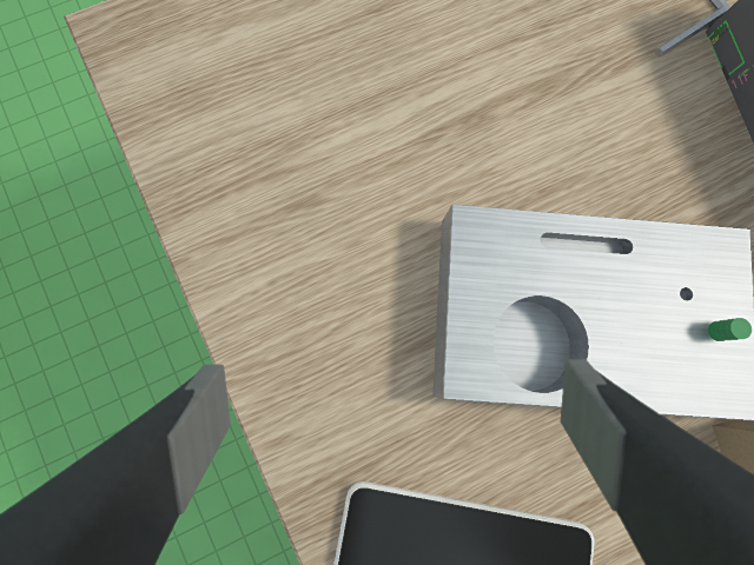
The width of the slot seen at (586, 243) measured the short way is 0.9cm.
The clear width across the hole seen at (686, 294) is 0.8cm.
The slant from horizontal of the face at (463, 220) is 0°.
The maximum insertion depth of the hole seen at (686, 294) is 0.6cm.
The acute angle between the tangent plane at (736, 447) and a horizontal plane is 90°.
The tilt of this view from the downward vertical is 10°.
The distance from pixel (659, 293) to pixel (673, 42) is 18.4cm.
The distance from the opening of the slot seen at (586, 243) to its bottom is 1.1cm.
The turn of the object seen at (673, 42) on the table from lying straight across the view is 34°.
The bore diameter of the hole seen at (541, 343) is 5.3cm.
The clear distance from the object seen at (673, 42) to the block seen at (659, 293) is 12.8cm.
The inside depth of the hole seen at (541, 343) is 2.6cm.
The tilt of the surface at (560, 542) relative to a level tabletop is 0°.
